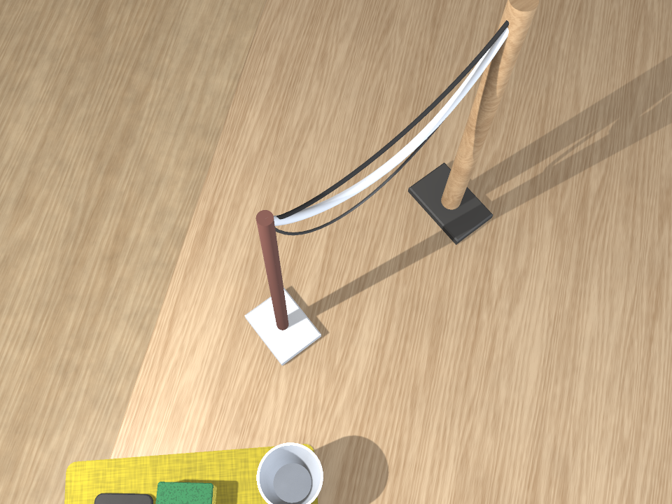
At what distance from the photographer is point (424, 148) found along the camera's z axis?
1.130m

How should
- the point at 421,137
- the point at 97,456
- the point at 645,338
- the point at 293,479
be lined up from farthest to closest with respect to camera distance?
the point at 97,456 → the point at 645,338 → the point at 293,479 → the point at 421,137

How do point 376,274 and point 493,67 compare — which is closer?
point 493,67

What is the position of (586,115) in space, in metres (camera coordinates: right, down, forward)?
(0.375, -0.204, 1.155)

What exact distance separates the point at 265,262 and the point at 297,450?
25.4 centimetres

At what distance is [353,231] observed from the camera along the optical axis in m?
1.080

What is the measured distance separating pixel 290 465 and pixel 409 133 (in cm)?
50.5

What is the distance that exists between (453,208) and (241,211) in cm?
29.9

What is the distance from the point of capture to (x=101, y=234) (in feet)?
6.334

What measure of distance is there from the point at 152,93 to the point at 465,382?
55.19 inches

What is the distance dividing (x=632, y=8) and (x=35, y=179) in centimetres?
147.0

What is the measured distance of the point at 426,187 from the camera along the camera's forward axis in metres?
1.090

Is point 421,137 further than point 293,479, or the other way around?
point 293,479

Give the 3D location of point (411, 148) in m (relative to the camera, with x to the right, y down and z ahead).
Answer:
(0.079, -0.107, 0.798)

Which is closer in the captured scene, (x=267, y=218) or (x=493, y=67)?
(x=267, y=218)

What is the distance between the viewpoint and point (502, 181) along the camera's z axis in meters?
1.112

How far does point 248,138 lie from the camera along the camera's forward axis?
1.131m

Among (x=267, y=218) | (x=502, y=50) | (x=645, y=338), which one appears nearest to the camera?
(x=267, y=218)

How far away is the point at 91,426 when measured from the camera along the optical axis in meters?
1.756

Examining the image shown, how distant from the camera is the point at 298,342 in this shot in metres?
1.004

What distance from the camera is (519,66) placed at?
1.186m

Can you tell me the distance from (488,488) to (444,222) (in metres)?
0.355

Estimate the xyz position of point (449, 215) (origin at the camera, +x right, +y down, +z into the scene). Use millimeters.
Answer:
(157, -50, 1074)
